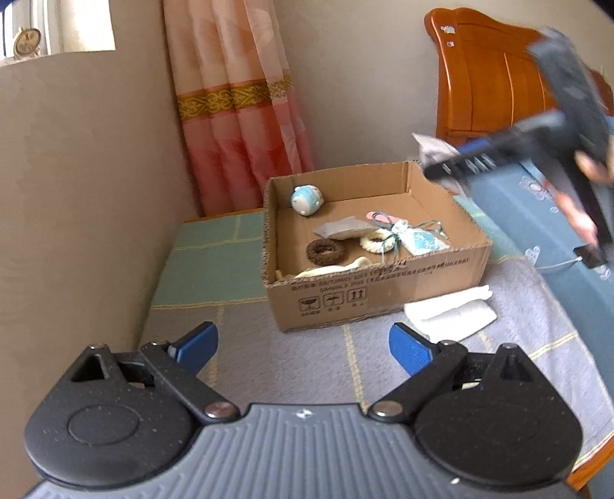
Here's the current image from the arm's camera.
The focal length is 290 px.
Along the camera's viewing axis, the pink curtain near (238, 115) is 0.623 meters out.
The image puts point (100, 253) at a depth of 0.277 meters.
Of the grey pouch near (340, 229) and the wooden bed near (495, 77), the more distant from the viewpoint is the wooden bed.
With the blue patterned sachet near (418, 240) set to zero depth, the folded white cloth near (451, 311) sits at -0.050 meters.
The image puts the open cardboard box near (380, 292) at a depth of 0.286 meters.
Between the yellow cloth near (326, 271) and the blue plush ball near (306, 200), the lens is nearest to the yellow cloth.
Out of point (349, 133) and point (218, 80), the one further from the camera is point (349, 133).
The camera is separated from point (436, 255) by 0.263 meters.
